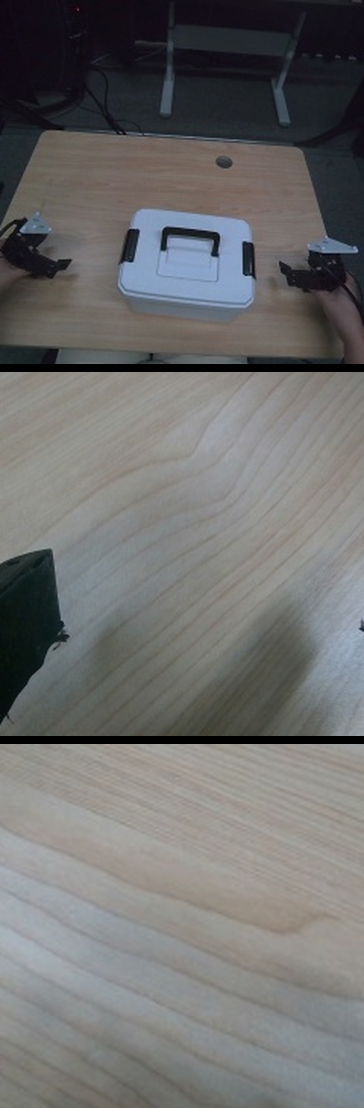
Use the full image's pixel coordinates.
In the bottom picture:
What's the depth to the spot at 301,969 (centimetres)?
14.5 centimetres
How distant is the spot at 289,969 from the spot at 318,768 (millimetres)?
82 millimetres
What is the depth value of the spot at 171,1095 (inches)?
4.8 inches
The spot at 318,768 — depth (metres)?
0.188 metres
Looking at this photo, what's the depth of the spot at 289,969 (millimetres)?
144 millimetres
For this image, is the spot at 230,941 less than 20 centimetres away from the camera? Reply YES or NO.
YES
